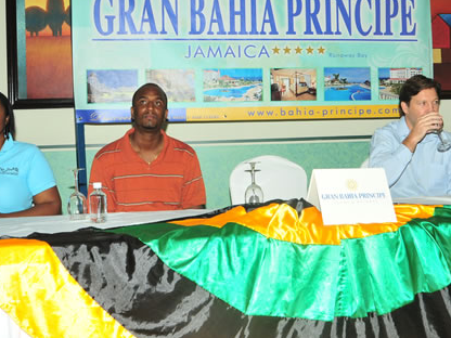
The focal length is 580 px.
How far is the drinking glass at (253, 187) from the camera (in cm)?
236.7
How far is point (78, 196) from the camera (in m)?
2.346
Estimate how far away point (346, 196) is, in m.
1.947
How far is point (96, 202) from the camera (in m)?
2.262
